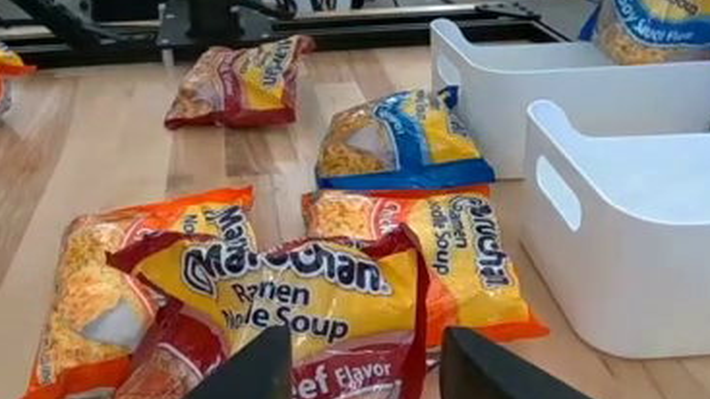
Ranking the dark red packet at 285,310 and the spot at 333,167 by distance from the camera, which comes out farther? the spot at 333,167
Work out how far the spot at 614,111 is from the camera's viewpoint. 45.1 centimeters
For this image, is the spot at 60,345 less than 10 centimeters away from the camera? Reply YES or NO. NO
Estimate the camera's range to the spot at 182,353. 23.6 centimeters
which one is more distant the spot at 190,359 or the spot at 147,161 the spot at 147,161
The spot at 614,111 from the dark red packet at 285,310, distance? 32.1 centimeters
